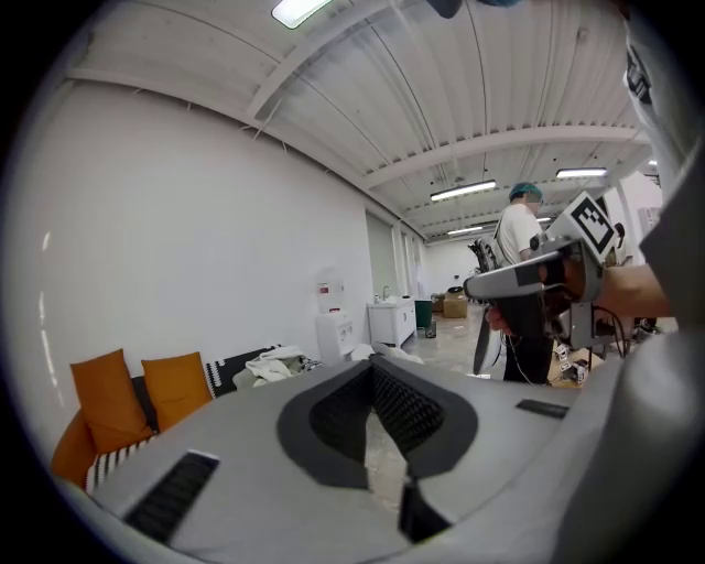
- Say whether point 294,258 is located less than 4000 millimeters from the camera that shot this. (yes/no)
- Yes.
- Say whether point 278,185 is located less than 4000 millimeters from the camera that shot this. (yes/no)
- Yes.
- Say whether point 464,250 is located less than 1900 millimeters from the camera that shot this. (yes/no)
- No.
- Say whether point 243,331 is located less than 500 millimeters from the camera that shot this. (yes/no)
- No.
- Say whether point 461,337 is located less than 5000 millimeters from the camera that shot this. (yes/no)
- Yes.
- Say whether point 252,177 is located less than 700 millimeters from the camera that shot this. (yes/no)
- No.
